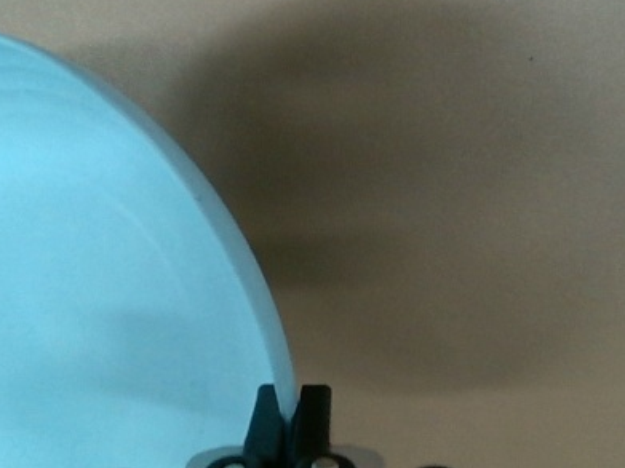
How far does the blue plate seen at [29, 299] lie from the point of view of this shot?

21.4 cm

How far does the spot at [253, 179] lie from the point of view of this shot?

30.9 cm

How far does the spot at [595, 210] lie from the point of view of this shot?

27.3 cm

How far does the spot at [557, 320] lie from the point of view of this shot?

29.8 cm

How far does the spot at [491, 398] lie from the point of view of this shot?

32.4 cm

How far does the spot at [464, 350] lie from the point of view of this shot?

31.7 cm

